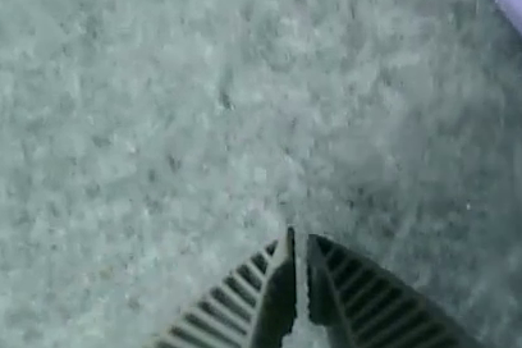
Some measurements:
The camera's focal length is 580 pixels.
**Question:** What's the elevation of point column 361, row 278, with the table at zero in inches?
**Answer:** Its height is 2.0 inches.

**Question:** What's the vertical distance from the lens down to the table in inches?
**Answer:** It's 6.6 inches up.

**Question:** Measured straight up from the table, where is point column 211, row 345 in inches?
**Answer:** Its height is 2.9 inches.

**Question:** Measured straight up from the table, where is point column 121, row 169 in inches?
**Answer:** Its height is 0.0 inches.

